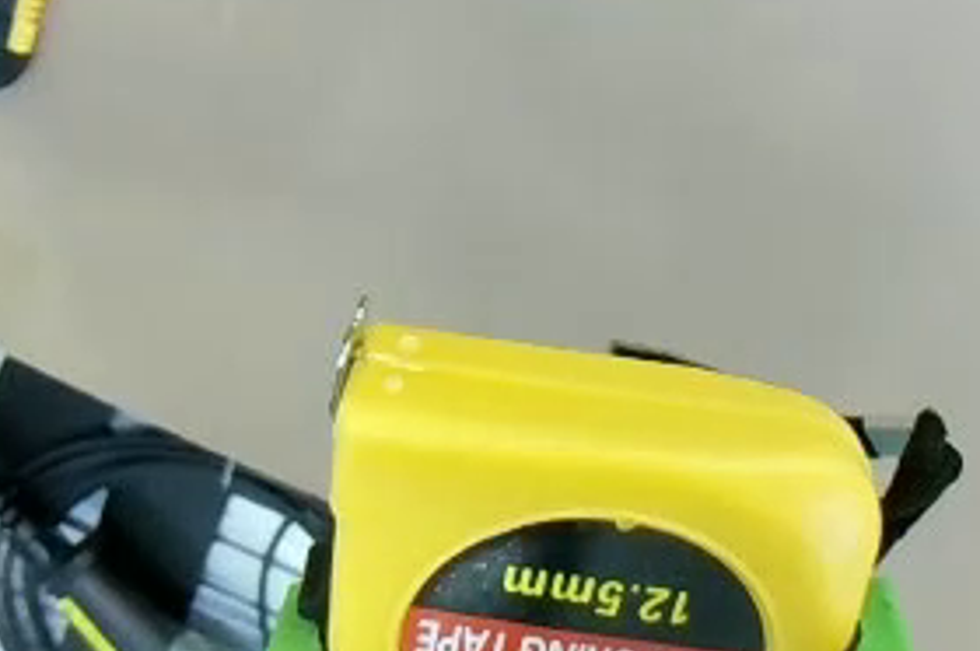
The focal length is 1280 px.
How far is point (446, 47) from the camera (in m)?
0.405
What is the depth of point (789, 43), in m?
0.401
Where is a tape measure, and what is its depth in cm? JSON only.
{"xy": [603, 558], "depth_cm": 11.5}
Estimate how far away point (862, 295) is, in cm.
42.4
